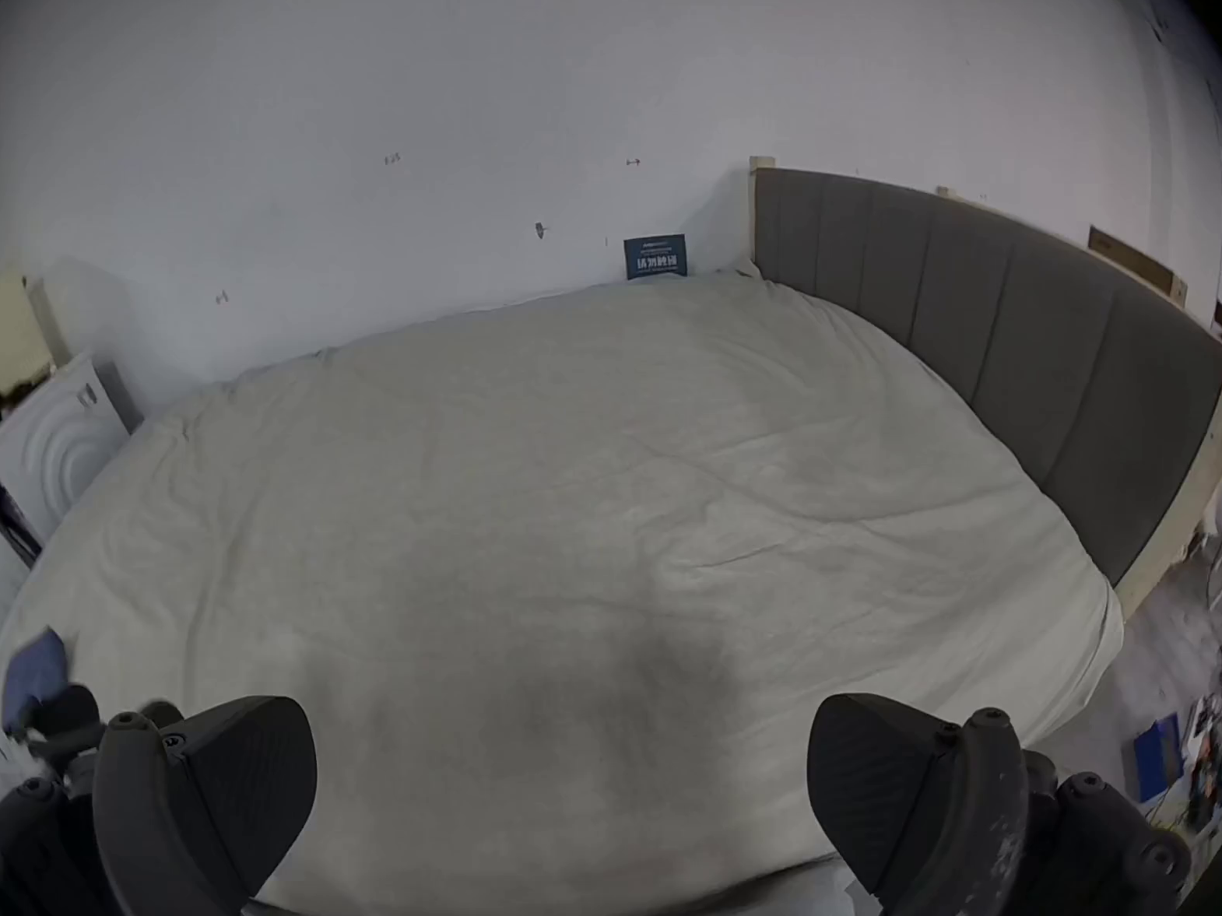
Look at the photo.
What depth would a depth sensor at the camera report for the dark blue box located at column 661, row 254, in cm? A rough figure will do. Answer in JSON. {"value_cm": 113}
